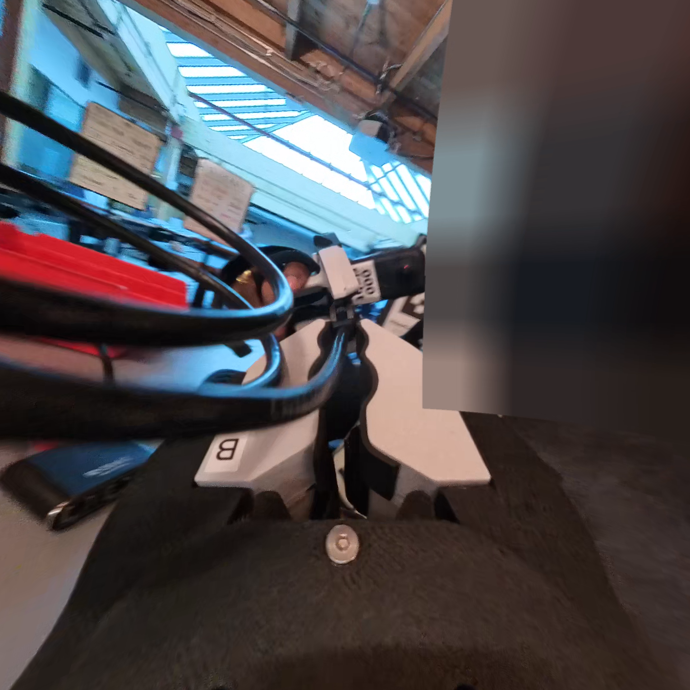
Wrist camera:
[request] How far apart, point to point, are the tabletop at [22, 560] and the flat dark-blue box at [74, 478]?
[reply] 0.04 m
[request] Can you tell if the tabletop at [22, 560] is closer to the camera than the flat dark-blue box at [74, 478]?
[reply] yes
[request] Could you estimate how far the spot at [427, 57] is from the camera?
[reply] 2.77 m
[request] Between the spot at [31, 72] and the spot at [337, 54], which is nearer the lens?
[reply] the spot at [337, 54]
